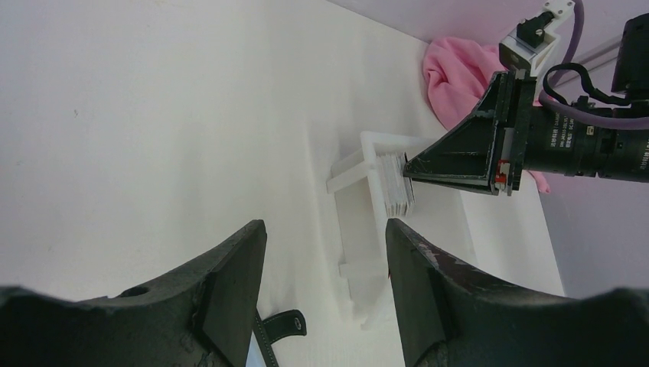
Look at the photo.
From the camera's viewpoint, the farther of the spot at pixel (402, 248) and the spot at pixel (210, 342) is the spot at pixel (402, 248).
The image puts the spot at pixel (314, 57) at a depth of 409 millimeters.
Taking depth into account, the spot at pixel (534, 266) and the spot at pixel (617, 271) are 158 millimeters apart.
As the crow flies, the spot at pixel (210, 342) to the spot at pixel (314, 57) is 384 millimeters.
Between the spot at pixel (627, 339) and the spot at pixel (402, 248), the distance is 82 millimeters.
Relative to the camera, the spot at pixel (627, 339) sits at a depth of 33 millimeters.
